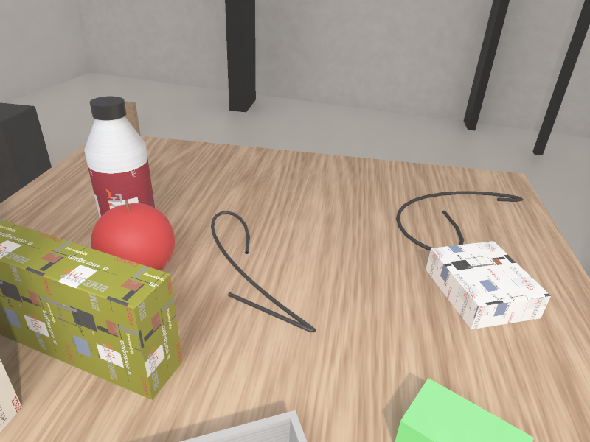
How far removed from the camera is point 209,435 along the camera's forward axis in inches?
10.57

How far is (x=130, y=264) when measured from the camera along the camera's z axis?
309 millimetres

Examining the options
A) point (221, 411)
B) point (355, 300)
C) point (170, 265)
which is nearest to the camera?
point (221, 411)

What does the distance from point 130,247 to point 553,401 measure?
356mm

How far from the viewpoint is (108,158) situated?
41.7 cm

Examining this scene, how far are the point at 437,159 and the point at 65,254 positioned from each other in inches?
106.12

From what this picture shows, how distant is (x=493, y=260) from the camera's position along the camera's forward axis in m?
0.433

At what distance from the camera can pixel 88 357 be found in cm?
32.7

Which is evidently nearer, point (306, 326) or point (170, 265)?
point (306, 326)

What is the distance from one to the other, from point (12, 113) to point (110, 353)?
1.570m

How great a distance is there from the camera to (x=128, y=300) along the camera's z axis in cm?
27.9

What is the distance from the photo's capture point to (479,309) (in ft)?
1.248

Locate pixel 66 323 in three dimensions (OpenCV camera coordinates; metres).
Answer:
(-0.160, 0.072, 0.316)

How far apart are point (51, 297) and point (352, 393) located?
0.221 metres

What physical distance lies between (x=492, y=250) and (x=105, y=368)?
361mm

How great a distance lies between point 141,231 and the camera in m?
0.395

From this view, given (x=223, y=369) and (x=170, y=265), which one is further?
(x=170, y=265)

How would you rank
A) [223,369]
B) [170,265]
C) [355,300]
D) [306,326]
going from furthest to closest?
[170,265]
[355,300]
[306,326]
[223,369]

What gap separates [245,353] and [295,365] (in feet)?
0.134

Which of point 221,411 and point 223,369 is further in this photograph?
point 223,369

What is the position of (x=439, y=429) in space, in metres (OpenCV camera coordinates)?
(0.089, 0.129, 0.280)

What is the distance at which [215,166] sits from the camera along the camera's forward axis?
0.646 m

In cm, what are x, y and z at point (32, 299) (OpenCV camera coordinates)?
(-18.5, 5.5, 31.8)
